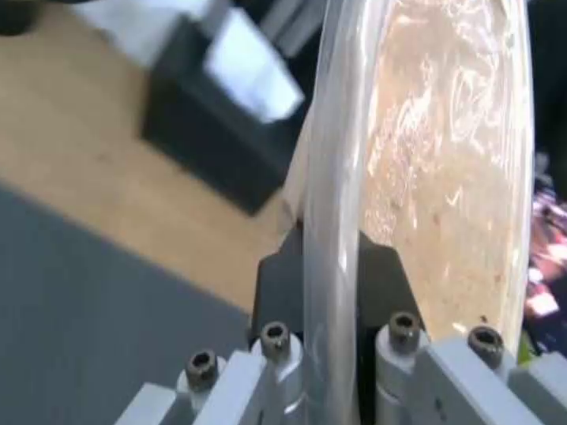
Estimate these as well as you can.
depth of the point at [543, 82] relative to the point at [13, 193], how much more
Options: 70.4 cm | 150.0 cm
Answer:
70.4 cm
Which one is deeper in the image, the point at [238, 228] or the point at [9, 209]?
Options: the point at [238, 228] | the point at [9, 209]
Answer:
the point at [238, 228]
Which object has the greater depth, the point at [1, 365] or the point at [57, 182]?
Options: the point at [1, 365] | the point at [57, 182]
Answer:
the point at [57, 182]
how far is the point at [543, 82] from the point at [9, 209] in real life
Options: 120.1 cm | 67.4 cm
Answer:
120.1 cm
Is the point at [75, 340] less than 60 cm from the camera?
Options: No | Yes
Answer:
Yes
